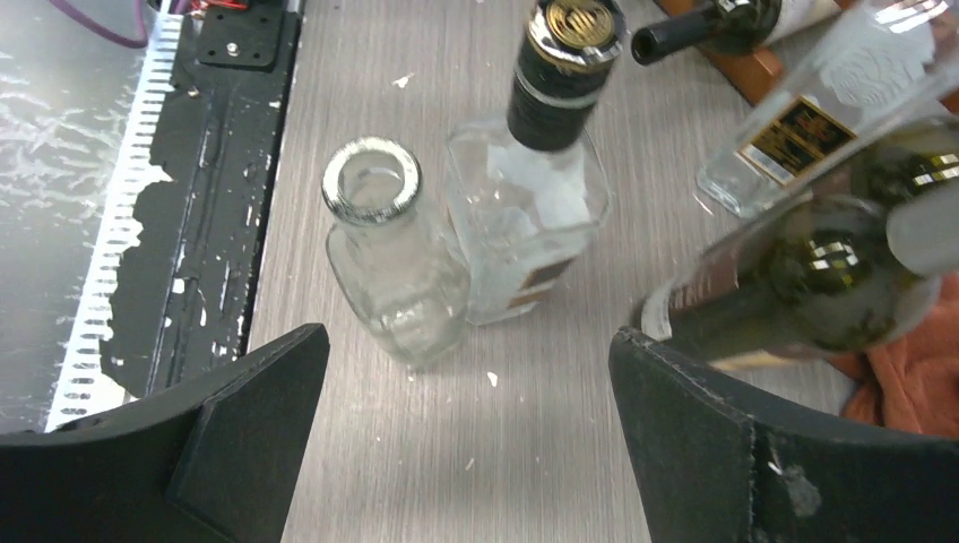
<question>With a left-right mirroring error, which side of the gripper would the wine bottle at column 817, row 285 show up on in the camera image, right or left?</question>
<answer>left</answer>
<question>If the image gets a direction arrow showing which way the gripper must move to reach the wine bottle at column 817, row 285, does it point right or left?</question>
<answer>right</answer>
